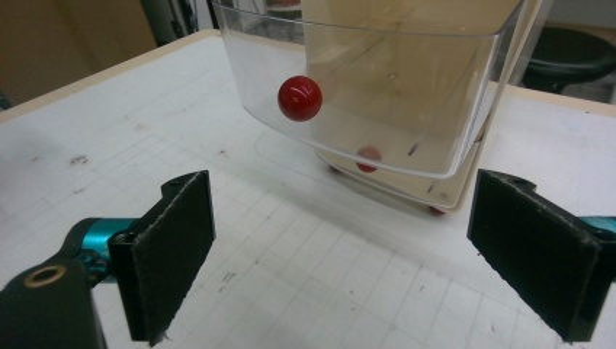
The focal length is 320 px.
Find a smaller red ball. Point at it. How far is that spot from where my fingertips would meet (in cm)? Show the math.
Where the fingertips would meet: at (332, 192), depth ≈ 11.2 cm
Smaller red ball: at (300, 96), depth ≈ 11.9 cm
Forward = object depth − fingertip depth = 11.9 − 11.2 = 0.7 cm
Right of the fingertips ≈ -1.2 cm
Down from the fingertips ≈ -3.6 cm
Straight-line distance = √(forward² + right² + down²) = √(0.7² + (-1.2)² + (-3.6)²) = 3.9 cm
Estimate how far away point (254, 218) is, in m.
0.252
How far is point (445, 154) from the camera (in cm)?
12.4
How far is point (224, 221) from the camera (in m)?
0.251
